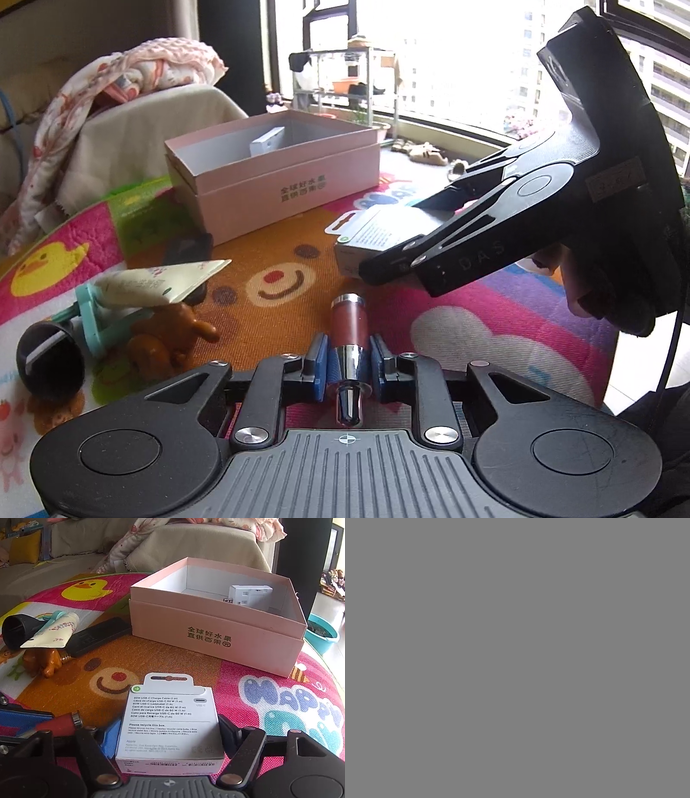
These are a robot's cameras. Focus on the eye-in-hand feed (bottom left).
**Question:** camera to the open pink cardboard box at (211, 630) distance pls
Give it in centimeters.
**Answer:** roughly 22.1 cm

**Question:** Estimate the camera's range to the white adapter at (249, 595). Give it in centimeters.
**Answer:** roughly 30.5 cm

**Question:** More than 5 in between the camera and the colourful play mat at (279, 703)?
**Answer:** yes

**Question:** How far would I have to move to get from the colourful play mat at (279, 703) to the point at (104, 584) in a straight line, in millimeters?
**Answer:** roughly 418 mm

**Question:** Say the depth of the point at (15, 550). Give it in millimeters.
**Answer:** roughly 1204 mm

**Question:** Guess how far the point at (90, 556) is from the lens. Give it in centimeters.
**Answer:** roughly 99.7 cm

